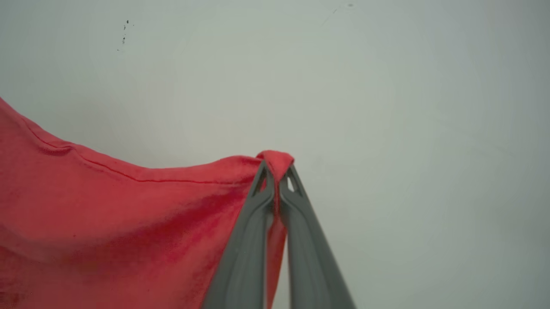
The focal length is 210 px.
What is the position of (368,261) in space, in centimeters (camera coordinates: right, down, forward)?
(18.5, 21.8, 40.3)

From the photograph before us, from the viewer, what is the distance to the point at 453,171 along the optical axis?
347 mm

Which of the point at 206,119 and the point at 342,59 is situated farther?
the point at 206,119

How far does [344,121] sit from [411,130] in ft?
0.374

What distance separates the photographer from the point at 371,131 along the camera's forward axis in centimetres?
37.5

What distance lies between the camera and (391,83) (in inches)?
14.30

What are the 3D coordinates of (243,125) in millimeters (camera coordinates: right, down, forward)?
(-62, -51, 423)

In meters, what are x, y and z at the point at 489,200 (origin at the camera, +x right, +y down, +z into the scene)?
(0.357, 0.083, 0.332)

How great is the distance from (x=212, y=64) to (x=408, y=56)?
36.0 cm

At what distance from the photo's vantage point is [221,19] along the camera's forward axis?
40.5 cm

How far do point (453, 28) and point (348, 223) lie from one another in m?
0.381

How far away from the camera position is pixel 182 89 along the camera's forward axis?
44.1cm

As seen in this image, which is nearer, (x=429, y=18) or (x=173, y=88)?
(x=429, y=18)

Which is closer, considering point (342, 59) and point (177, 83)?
point (342, 59)

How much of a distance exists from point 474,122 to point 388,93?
147 millimetres

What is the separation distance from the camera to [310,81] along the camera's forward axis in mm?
388

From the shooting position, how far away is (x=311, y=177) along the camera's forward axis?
0.394 metres

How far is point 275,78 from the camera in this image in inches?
15.72

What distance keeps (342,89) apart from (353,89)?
0.020 m

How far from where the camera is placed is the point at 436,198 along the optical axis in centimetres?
34.1

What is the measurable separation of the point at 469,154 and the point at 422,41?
207 millimetres
